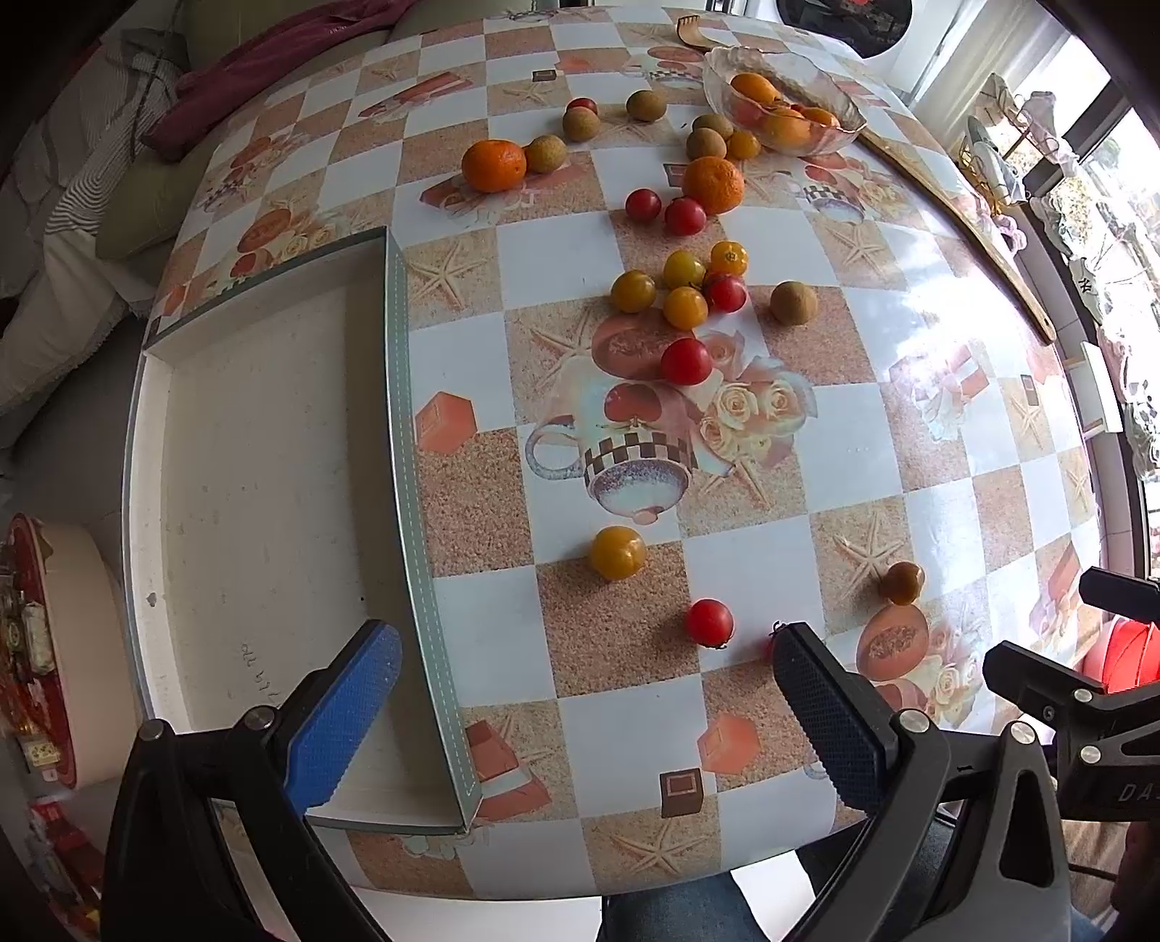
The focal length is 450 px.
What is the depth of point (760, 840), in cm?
16.6
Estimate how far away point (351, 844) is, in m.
0.165
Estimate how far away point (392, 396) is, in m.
0.174
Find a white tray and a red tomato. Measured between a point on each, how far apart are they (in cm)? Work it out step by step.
White tray: at (263, 462), depth ≈ 19.8 cm
Red tomato: at (686, 364), depth ≈ 19.3 cm
Gap in the image plane ≈ 22.5 cm
Depth gap = 19.8 - 19.3 = 0.5 cm
Total distance = sqrt(gap in the image plane^2 + depth gap^2) = sqrt(22.5^2 + 0.5^2) = 22.5 cm
